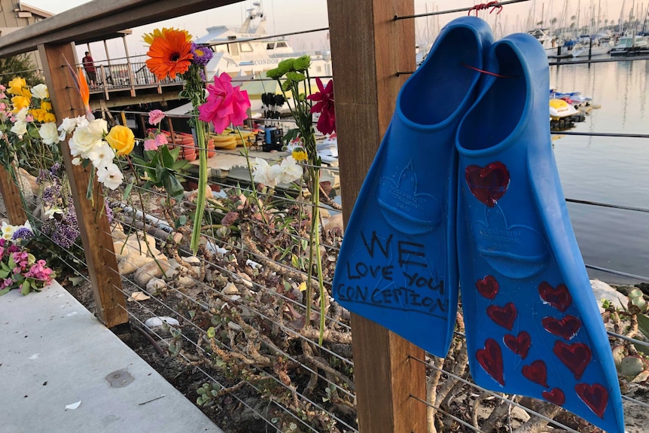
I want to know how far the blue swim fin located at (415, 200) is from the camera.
I'd say 126.7 centimetres.

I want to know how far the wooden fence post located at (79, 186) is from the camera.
I'd say 259.7 centimetres.

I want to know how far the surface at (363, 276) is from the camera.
I'd say 137.0 centimetres.

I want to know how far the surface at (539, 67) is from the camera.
I'd say 114.8 centimetres.

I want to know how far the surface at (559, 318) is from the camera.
I'd say 115.5 centimetres.

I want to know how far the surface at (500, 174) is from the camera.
I'd say 115.5 centimetres.

